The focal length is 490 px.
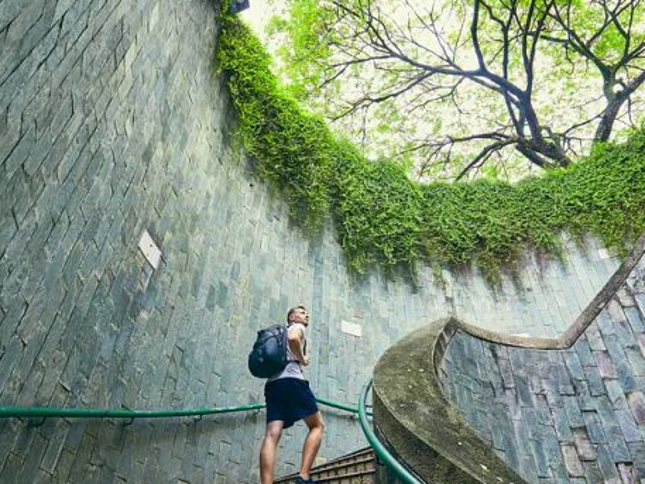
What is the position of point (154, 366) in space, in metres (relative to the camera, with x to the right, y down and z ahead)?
(-1.56, 1.16, 4.71)

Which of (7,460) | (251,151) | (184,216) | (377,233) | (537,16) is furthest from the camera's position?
(537,16)

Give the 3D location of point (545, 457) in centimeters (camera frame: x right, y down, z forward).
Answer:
(193, 186, 415)

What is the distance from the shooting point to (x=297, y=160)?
7895 millimetres

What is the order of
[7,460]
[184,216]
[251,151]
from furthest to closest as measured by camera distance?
[251,151] > [184,216] > [7,460]

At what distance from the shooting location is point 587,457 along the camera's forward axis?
405cm

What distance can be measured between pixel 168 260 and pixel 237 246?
136 centimetres

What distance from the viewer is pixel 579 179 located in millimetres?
9244

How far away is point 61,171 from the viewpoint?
3.79 m

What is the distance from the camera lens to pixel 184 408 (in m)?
4.97

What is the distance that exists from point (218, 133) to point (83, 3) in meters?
3.05

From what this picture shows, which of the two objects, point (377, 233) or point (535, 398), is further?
point (377, 233)

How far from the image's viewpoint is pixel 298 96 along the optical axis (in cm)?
1166

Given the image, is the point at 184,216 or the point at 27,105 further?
the point at 184,216

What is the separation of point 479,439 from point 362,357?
15.4ft

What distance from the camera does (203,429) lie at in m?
5.10

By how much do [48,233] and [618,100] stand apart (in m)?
11.9

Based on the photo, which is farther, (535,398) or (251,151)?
(251,151)

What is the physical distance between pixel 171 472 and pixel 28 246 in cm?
243

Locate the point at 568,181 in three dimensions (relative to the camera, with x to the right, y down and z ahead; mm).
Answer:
(4839, -1196, 9385)

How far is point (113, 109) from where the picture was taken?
444 centimetres

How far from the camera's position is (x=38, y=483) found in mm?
3397

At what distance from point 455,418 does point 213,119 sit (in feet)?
16.6
